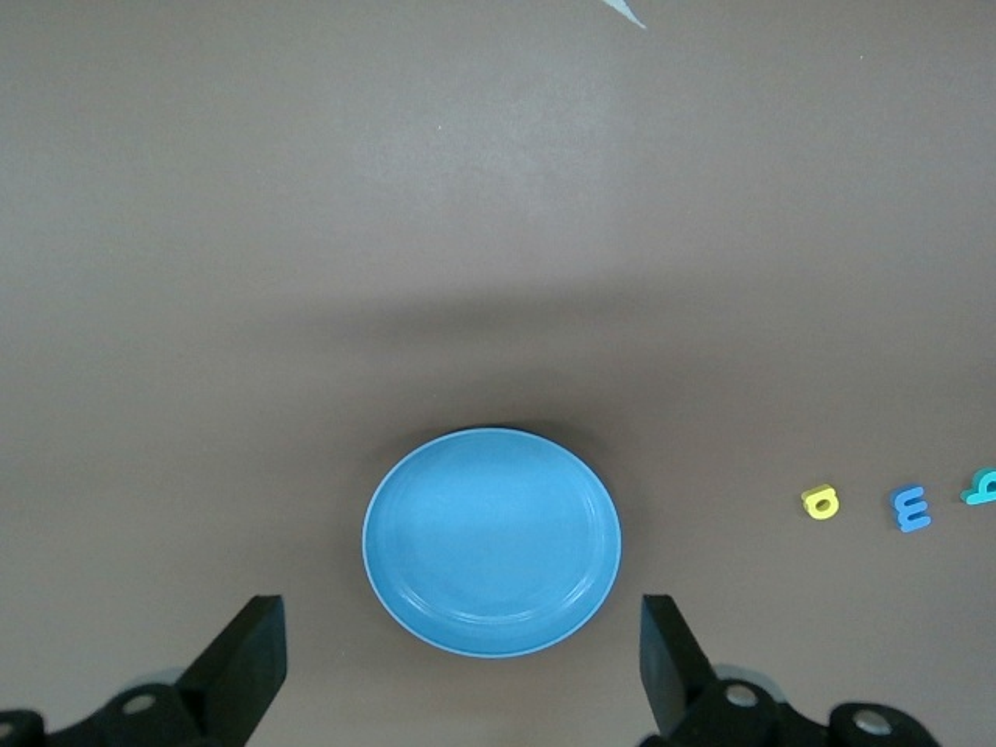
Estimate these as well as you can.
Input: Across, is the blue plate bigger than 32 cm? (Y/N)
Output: N
